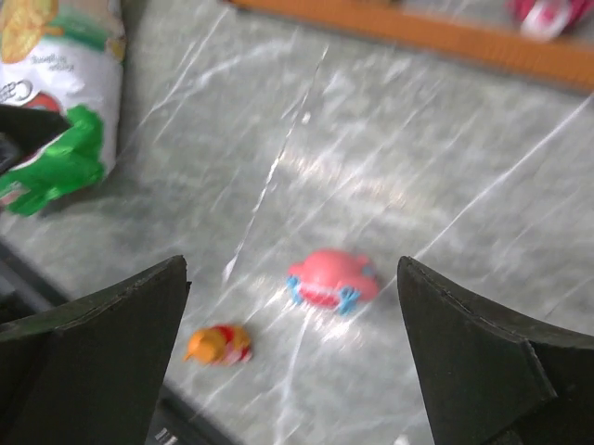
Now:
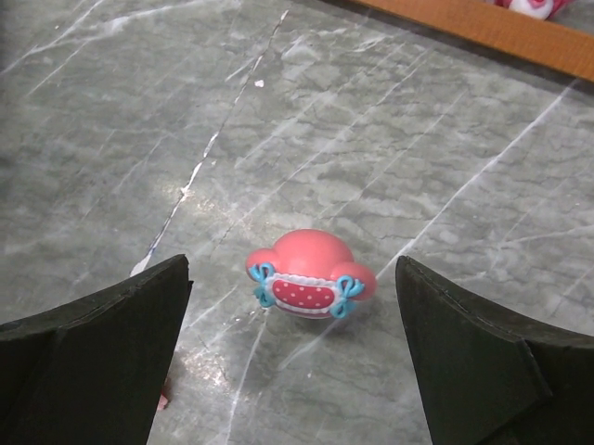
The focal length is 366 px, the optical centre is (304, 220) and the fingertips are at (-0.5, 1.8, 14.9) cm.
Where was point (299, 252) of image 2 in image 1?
[317, 267]
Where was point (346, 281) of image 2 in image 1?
[347, 290]
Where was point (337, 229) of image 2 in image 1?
[364, 239]
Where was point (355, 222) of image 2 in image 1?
[379, 232]
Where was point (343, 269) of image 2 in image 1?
[346, 281]
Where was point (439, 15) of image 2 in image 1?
[454, 40]
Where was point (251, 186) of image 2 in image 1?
[301, 205]
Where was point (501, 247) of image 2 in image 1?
[505, 254]
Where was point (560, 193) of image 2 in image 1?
[568, 205]
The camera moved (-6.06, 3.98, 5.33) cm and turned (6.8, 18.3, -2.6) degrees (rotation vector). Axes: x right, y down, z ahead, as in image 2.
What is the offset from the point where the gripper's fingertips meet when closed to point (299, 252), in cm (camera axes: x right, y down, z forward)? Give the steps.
In image 1: (317, 267)
Lens distortion: small
Corrected for the turn = (317, 267) rotated by (-6.8, -18.3, 2.6) degrees = (193, 313)
Shift in x = 193 - 299 = -106 px
Pixels from centre = 193 - 304 = -111 px
Depth = (focal length * move right - pixels from centre * move ahead) / shift = (366 * (-6.06) - (-111) * 5.33) / (-106) = (-2217.96 - (-591.63)) / (-106) = -1626.33 / (-106) = 15.3 cm
Right of the camera = (x - centre x) * depth / focal length = (299 - 304) * 15.3 / 366 = -0.2 cm
Down from the camera = (y - centre y) * depth / focal length = (252 - 220) * 15.3 / 366 = 1.3 cm
Offset = (right, down, depth) - fingertips = (-0.2, 1.3, 15.3) - (-0.5, 1.8, 14.9) = (0.3, -0.5, 0.4) cm
Between the fingers? maybe
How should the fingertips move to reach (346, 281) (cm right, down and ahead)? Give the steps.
In image 1: (347, 290)
Lens distortion: small
Corrected for the turn = (347, 290) rotated by (-6.8, -18.3, 2.6) degrees = (224, 337)
Shift in x = 224 - 346 = -122 px
Pixels from centre = 224 - 304 = -80 px
Depth = (focal length * move right - pixels from centre * move ahead) / shift = (366 * (-6.06) - (-80) * 5.33) / (-122) = (-2217.96 - (-426.4)) / (-122) = -1791.56 / (-122) = 14.7 cm
Right of the camera = (x - centre x) * depth / focal length = (346 - 304) * 14.7 / 366 = 1.7 cm
Down from the camera = (y - centre y) * depth / focal length = (281 - 220) * 14.7 / 366 = 2.4 cm
Offset = (right, down, depth) - fingertips = (1.7, 2.4, 14.7) - (-0.5, 1.8, 14.9) = (2.2, 0.6, -0.2) cm
Between the fingers? maybe
